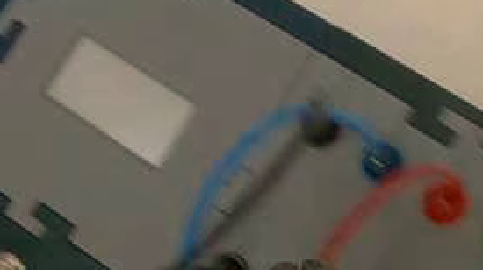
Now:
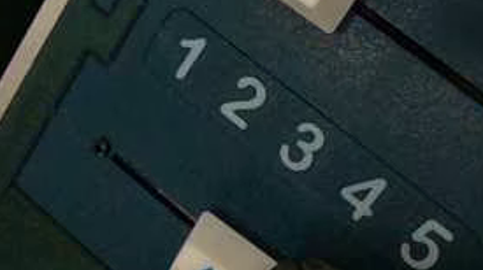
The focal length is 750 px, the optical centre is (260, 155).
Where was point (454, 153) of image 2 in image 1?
out of view
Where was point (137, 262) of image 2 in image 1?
out of view
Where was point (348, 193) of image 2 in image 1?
out of view
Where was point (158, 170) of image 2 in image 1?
out of view
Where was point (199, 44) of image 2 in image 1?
out of view
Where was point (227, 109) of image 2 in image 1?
out of view
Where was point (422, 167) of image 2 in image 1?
out of view
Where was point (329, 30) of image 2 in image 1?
out of view
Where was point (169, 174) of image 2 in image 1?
out of view
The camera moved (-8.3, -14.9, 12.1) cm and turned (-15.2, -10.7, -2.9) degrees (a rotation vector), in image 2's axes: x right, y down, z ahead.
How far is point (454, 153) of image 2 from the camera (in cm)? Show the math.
Match in image 1: out of view, so can't triangulate
Depth ≈ 13.8 cm
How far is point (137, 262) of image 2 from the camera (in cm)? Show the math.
Match in image 1: out of view, so can't triangulate
Depth ≈ 16.3 cm
